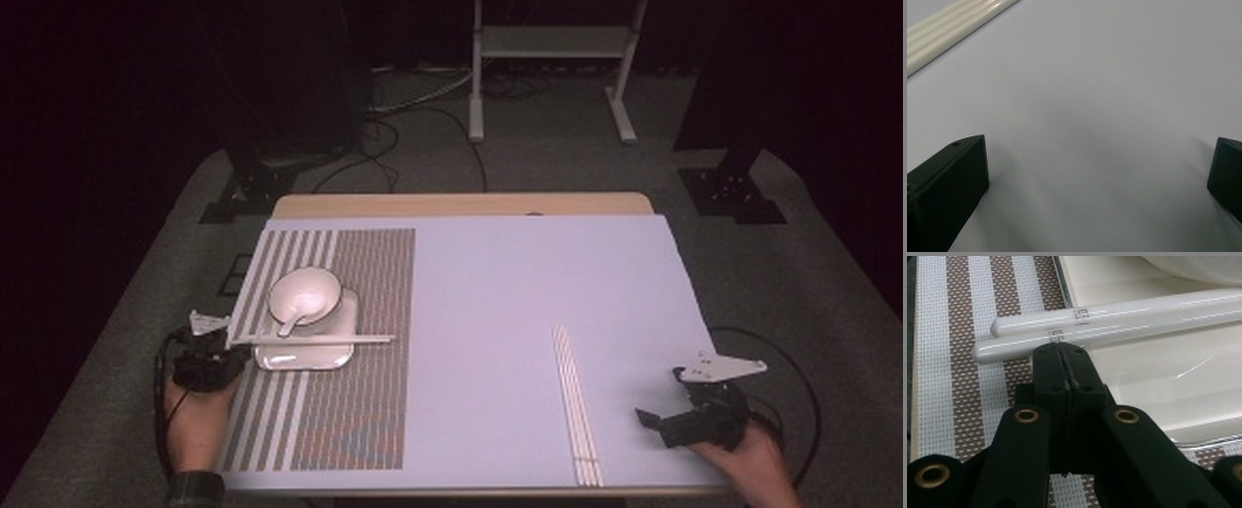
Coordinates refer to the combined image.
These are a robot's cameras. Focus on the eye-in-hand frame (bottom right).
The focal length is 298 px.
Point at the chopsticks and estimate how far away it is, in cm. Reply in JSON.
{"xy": [1166, 312], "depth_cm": 11.3}
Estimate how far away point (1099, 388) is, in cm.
7.5
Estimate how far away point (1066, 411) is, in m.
0.07
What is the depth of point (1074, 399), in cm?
7.4
